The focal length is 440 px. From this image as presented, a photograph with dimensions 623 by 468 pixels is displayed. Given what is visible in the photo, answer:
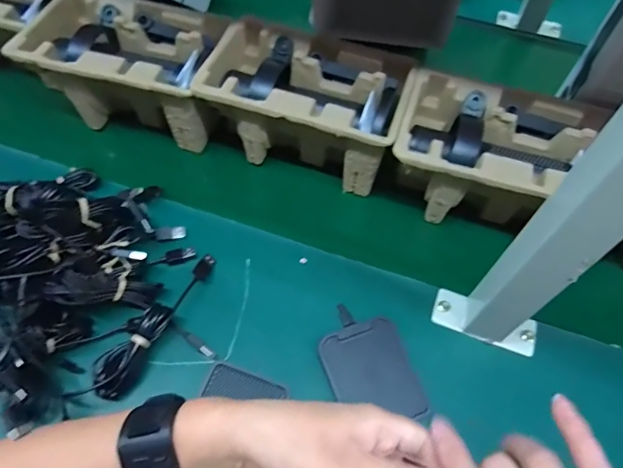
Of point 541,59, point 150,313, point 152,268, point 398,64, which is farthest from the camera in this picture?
point 541,59

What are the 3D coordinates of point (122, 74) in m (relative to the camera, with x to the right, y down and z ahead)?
(-0.206, -0.174, 0.479)

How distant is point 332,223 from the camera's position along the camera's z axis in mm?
614

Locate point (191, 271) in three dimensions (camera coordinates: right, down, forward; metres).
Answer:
(-0.122, 0.039, 0.448)

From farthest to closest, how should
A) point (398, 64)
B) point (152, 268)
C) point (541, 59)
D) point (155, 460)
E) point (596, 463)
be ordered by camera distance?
1. point (541, 59)
2. point (398, 64)
3. point (152, 268)
4. point (155, 460)
5. point (596, 463)

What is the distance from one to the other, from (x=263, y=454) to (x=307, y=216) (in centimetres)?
42.5

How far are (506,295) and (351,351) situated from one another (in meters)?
0.14

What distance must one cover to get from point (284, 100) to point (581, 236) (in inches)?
12.08

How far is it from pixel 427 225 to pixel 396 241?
46 millimetres

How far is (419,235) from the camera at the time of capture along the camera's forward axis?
0.54m

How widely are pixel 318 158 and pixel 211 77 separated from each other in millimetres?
156

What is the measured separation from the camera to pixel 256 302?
0.45m

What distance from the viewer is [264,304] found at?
455 mm

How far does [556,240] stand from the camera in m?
0.28

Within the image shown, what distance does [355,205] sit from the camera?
573 millimetres

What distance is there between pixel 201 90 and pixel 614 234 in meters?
0.39

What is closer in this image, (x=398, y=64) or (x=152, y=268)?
(x=152, y=268)

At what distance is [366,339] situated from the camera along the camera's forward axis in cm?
41.7

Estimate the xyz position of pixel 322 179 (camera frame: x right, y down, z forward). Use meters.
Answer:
(0.014, -0.071, 0.580)

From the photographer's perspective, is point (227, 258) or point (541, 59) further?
point (541, 59)

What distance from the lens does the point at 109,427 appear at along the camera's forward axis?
0.890ft

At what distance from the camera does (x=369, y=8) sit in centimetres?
73.0

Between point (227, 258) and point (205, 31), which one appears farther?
point (205, 31)
